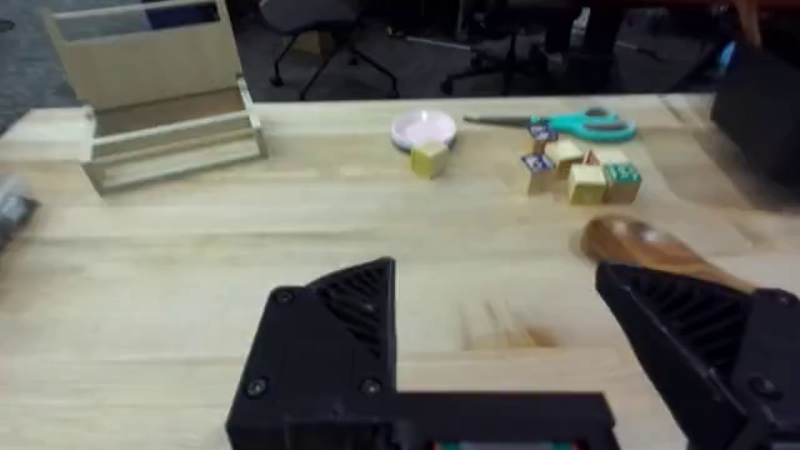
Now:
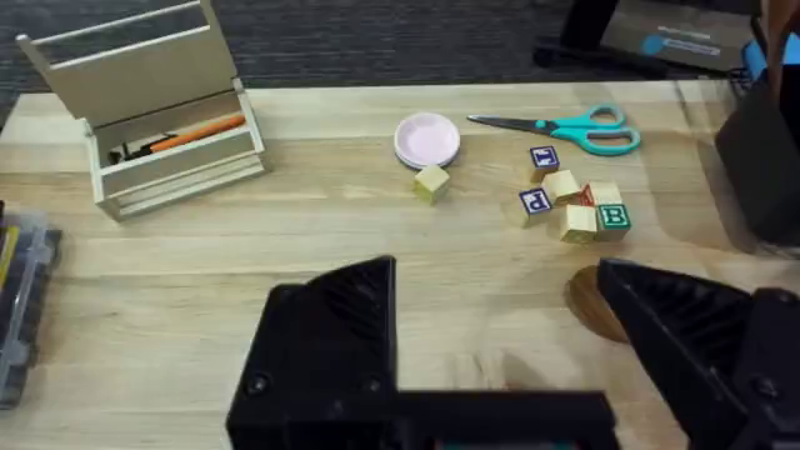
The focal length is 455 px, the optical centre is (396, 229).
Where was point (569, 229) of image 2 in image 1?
[576, 184]
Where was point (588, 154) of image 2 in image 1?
[586, 141]
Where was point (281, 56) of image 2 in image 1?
hidden
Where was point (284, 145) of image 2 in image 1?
[283, 140]
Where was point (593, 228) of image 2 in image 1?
[602, 181]
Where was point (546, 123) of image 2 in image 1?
[541, 118]
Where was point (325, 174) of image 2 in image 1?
[322, 158]
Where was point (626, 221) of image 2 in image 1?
[637, 177]
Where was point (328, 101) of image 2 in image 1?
[328, 109]
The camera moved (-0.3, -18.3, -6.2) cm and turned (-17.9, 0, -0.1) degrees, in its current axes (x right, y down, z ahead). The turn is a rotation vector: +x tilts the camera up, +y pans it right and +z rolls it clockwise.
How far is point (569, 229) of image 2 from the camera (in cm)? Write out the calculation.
Same point in image 1: (576, 184)
Lens distortion: small
With the camera's turn undone = (576, 184) rotated by (17.9, 0, 0.1) degrees = (592, 31)
Disparity in y = 31 - 229 = -198 px
Pixels from centre = 31 - 229 = -198 px
Depth = (focal length * move down - pixels from centre * move ahead) / disparity = (455 * (-18.3) - (-198) * (-6.2)) / (-198) = (-8326.5 - 1227.6) / (-198) = -9554.1 / (-198) = 48.3 cm
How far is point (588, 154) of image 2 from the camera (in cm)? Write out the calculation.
Same point in image 1: (586, 141)
Lens distortion: small
With the camera's turn undone = (586, 141) rotated by (17.9, 0, 0.1) degrees = (609, -21)
Disparity in y = -21 - 154 = -175 px
Pixels from centre = -21 - 229 = -250 px
Depth = (focal length * move down - pixels from centre * move ahead) / disparity = (455 * (-18.3) - (-250) * (-6.2)) / (-175) = (-8326.5 - 1550) / (-175) = -9876.5 / (-175) = 56.4 cm
